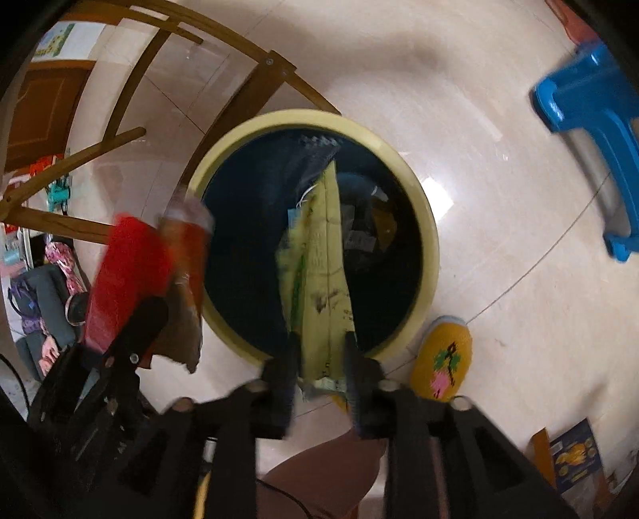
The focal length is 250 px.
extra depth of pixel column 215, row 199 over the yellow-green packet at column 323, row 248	3.8 inches
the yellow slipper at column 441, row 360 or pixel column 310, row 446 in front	the yellow slipper at column 441, row 360
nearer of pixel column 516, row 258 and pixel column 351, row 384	pixel column 351, row 384
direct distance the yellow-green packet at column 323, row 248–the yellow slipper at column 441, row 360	13.9 inches
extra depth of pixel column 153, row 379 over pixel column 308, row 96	25.0 inches
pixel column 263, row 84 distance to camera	9.3 inches
